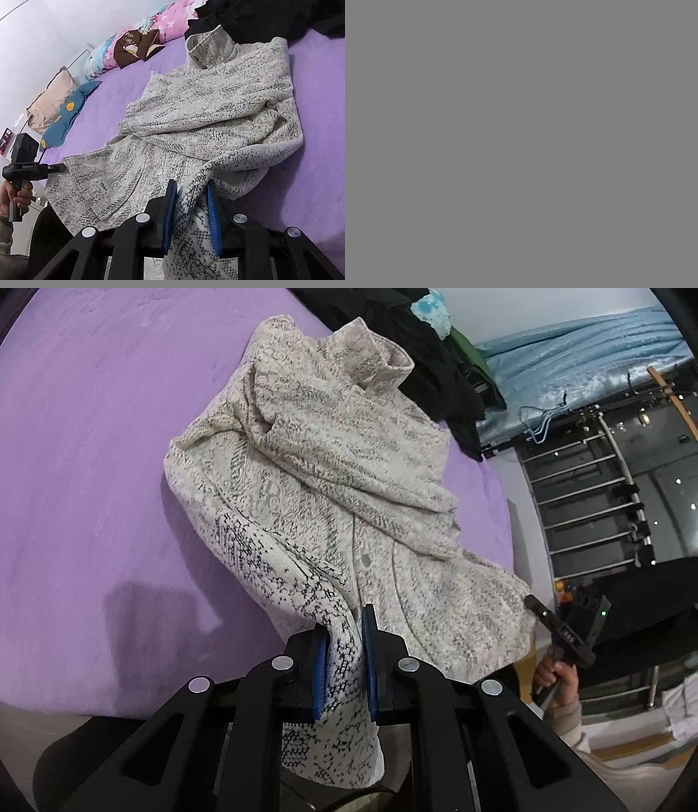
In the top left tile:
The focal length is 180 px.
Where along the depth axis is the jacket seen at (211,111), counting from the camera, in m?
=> The jacket seen at (211,111) sits about 0.323 m away.
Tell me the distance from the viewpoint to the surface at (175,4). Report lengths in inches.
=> 38.8 in from the camera.
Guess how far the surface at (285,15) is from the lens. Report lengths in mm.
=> It's 299 mm away.
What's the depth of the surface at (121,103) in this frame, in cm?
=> Somewhere near 75.9 cm.
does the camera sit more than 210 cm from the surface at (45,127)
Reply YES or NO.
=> NO
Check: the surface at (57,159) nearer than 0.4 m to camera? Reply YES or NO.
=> NO
